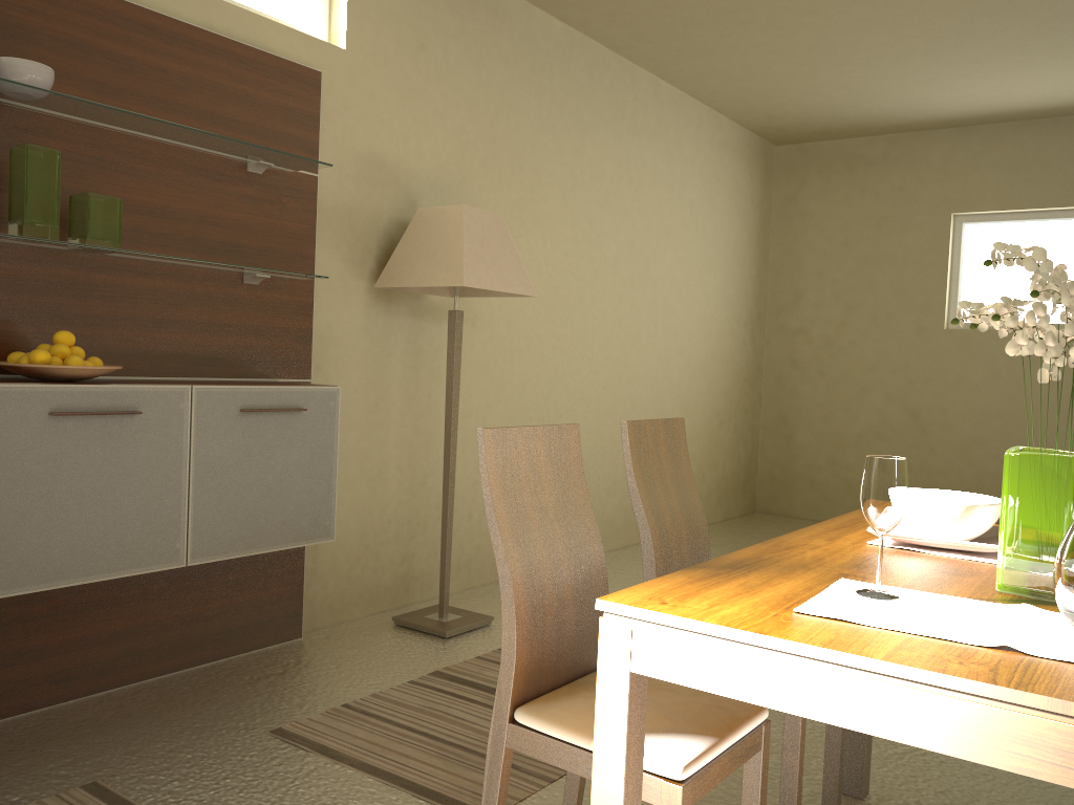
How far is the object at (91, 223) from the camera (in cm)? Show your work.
Opposite edges: (95, 193), (95, 245)
True size ≈ 15.8 cm
Size in pixels = 245 - 193 = 52 px
Focal length ≈ 930 px
Distance from the camera = focal length × true size / size in pixels = 930 × 15.8 / 52 = 282.6 cm
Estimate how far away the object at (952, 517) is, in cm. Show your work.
Opposite edges: (894, 491), (1000, 498)
True size ≈ 23.4 cm
Size in pixels = √((1000 - 894)² + (498 - 491)²) = 106 px
Distance from the camera = focal length × true size / size in pixels = 930 × 23.4 / 106 = 205.3 cm
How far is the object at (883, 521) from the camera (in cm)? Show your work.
Opposite edges: (885, 455), (878, 599)
True size ≈ 23.9 cm
Size in pixels = √((885 - 878)² + (599 - 455)²) = 144 px
Distance from the camera = focal length × true size / size in pixels = 930 × 23.9 / 144 = 154.4 cm
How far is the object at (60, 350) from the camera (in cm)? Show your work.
Opposite edges: (6, 358), (103, 361)
True size ≈ 27.8 cm
Size in pixels = √((103 - 6)² + (361 - 358)²) = 97 px
Distance from the camera = focal length × true size / size in pixels = 930 × 27.8 / 97 = 266.5 cm
